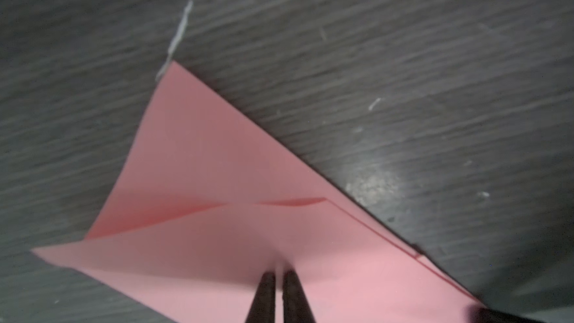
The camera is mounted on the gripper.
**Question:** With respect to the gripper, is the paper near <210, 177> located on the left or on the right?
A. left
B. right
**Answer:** A

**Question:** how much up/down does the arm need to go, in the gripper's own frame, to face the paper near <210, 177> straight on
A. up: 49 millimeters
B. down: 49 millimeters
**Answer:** A

